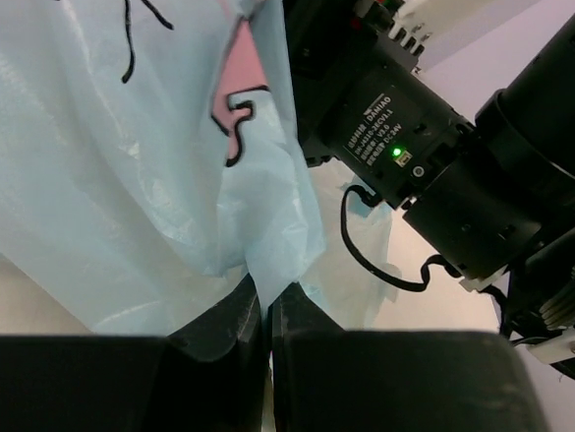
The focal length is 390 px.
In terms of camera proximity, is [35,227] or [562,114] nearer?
[562,114]

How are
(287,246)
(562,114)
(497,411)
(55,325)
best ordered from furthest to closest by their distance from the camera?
(55,325) > (562,114) > (287,246) > (497,411)

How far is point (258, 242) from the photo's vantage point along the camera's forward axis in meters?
0.12

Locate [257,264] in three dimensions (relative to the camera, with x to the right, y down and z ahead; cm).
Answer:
(-0.9, 1.5, 11.6)

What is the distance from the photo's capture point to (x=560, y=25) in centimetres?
62.8

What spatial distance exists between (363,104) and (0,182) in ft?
0.57

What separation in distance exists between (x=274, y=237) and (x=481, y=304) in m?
0.62

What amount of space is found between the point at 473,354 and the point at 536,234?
15.6cm

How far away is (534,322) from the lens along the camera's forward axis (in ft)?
0.55

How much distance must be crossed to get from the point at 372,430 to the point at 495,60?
0.82m

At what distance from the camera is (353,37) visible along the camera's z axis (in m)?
0.17

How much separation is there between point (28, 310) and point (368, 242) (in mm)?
316

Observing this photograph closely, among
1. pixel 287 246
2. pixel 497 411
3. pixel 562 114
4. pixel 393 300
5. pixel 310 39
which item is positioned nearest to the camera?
pixel 497 411

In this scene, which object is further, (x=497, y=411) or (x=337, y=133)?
(x=337, y=133)

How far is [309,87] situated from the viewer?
0.606 ft

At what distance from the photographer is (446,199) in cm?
17.2

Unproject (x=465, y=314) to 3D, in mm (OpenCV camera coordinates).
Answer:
(271, 150, 577)

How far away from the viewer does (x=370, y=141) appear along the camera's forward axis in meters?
0.18

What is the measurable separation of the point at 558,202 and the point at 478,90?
66.0cm

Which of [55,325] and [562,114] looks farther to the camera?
[55,325]

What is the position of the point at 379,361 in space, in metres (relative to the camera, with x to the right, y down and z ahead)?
(0.008, 0.012, 0.032)

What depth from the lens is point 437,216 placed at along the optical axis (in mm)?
176

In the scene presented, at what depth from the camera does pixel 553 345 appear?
0.17m
